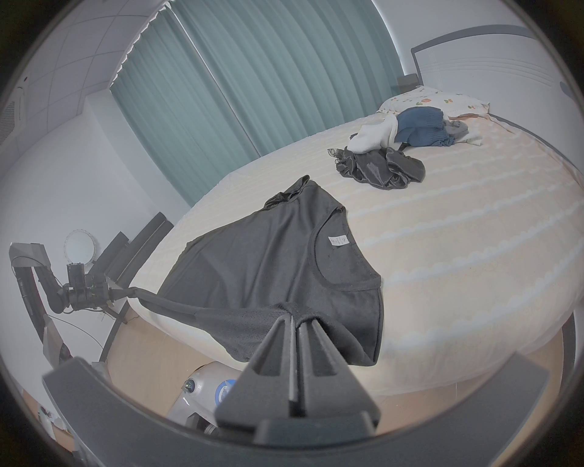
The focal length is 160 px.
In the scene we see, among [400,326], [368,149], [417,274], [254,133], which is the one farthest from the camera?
[254,133]

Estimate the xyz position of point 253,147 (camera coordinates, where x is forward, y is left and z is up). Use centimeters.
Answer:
(163.5, 43.5, 98.0)

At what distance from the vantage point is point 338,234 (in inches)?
10.79

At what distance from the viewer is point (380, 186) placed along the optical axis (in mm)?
308

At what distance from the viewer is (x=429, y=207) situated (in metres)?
0.22

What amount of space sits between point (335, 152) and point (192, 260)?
1.846 ft

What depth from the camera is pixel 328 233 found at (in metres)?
0.29

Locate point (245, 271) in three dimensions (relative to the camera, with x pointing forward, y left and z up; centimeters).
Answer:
(30.8, 9.4, -7.6)

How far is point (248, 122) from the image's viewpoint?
1442 mm

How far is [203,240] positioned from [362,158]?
0.57 metres

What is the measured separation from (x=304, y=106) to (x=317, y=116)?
167mm

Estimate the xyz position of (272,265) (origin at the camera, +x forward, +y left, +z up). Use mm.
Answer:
(286, 34, -59)

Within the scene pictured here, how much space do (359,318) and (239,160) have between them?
2.02 metres

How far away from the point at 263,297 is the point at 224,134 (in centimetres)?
195.0

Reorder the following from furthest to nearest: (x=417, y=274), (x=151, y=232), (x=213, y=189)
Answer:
(x=151, y=232), (x=213, y=189), (x=417, y=274)

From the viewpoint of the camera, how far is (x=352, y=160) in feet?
1.24

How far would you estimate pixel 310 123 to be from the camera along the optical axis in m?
1.38

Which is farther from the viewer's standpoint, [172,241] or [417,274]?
[172,241]

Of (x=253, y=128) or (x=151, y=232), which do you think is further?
(x=151, y=232)

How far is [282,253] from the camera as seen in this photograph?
0.30 meters

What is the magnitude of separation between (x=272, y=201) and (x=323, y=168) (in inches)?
8.73

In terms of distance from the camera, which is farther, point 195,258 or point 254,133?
point 254,133

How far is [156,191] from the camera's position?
191.8 cm
